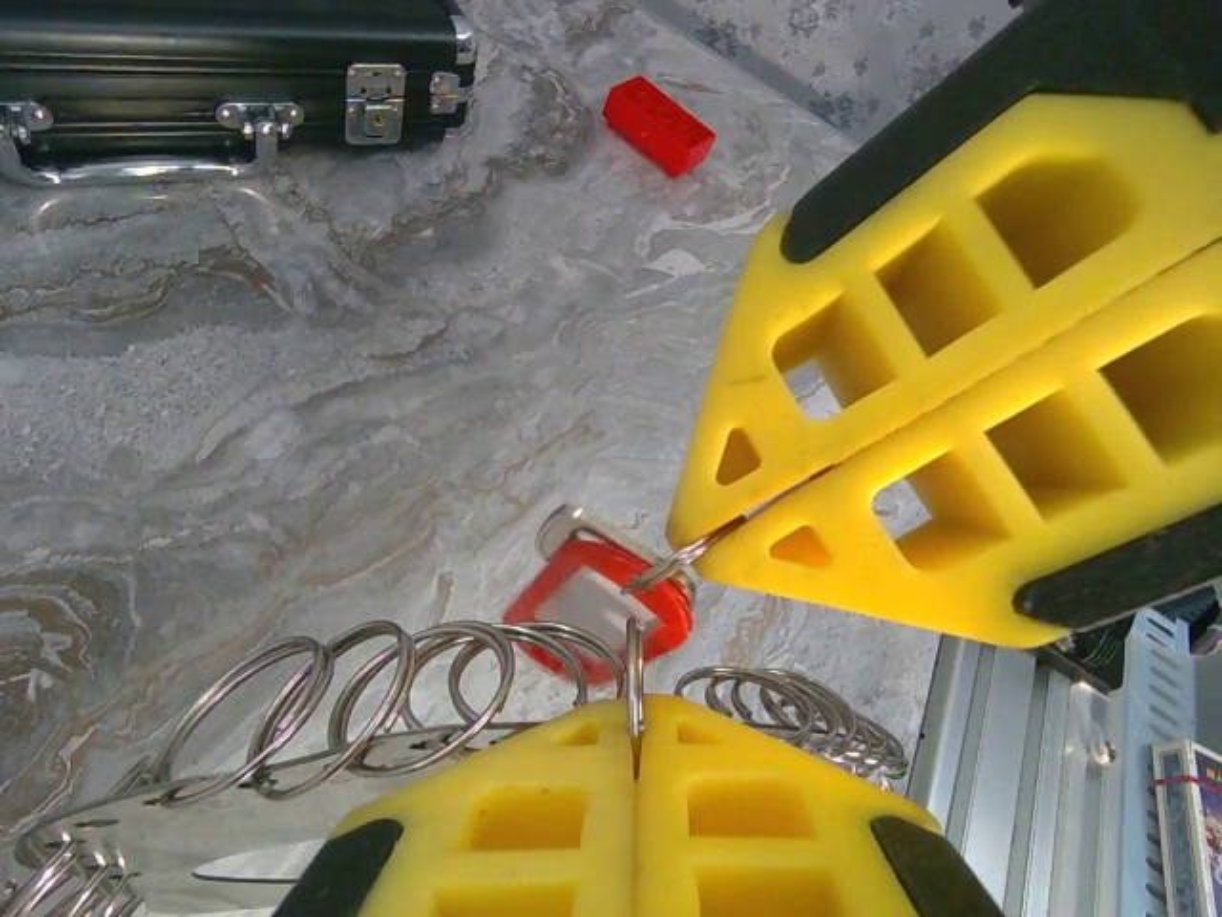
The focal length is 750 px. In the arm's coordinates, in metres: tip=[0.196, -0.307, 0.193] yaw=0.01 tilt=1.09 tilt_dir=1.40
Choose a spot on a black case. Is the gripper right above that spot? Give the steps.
Black case: at (104, 77)
Where the gripper would land: (450, 882)
Gap right in the picture: about -0.179 m
Gap up in the picture: about 0.263 m
Picture right, in the arm's axes = (cos(yaw), sin(yaw)) = (cos(0.01), sin(0.01)) = (1.000, 0.010)
Picture up, in the arm's axes = (-sin(yaw), cos(yaw)) = (-0.010, 1.000)
Move = gap right * picture right + gap up * picture up = -0.179 * (1.000, 0.010) + 0.263 * (-0.010, 1.000) = (-0.182, 0.261) m
New position = tip + move = (0.196, -0.307) + (-0.182, 0.261) = (0.014, -0.046) m
Distance to move = sqrt((-0.182)^2 + 0.261^2) = 0.318 m
Lined up (within 0.02 m)? 0.318 >= 0.02, so no
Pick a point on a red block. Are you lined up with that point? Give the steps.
Red block: at (638, 109)
Where the gripper would land: (450, 882)
Gap right in the picture: about 0.052 m
Gap up in the picture: about 0.407 m
Picture right, in the arm's axes = (cos(yaw), sin(yaw)) = (cos(0.01), sin(0.01)) = (1.000, 0.010)
Picture up, in the arm's axes = (-sin(yaw), cos(yaw)) = (-0.010, 1.000)
Move = gap right * picture right + gap up * picture up = 0.052 * (1.000, 0.010) + 0.407 * (-0.010, 1.000) = (0.048, 0.408) m
New position = tip + move = (0.196, -0.307) + (0.048, 0.408) = (0.244, 0.101) m
Distance to move = sqrt(0.048^2 + 0.408^2) = 0.411 m
Lined up (within 0.02 m)? 0.411 >= 0.02, so no
